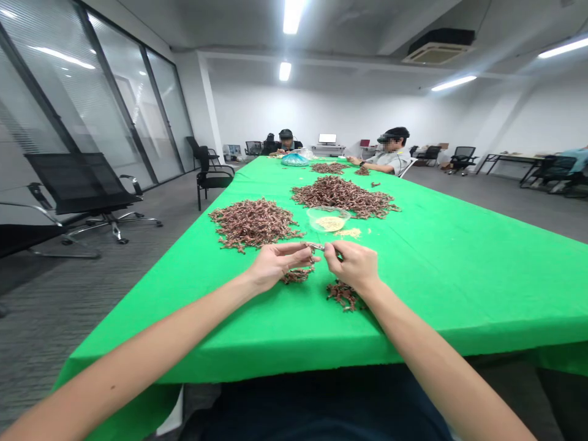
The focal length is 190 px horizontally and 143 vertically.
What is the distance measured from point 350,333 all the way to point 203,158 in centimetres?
256.9

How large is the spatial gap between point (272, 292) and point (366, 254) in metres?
0.20

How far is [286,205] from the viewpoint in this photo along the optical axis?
2.690 ft

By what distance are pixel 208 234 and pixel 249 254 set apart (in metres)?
0.16

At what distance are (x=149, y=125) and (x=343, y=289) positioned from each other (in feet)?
24.94

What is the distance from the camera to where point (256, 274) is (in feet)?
1.02

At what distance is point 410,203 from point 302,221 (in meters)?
0.58

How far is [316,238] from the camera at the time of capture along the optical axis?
0.57m

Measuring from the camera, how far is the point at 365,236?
0.59 meters

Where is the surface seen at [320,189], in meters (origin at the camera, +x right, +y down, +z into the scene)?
(0.115, -0.179, 0.842)

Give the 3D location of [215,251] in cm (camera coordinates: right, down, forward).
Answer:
(-19.6, 10.4, 48.7)

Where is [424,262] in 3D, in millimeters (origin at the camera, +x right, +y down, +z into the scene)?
(309, 133, 455)

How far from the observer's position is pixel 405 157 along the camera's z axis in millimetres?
1903

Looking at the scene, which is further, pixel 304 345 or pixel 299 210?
pixel 299 210

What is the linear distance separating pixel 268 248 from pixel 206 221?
38.1cm

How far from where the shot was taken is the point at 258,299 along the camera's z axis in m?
0.36

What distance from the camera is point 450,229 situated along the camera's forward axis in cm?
65.5

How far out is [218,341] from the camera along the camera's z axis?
11.35 inches

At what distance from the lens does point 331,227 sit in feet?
2.05
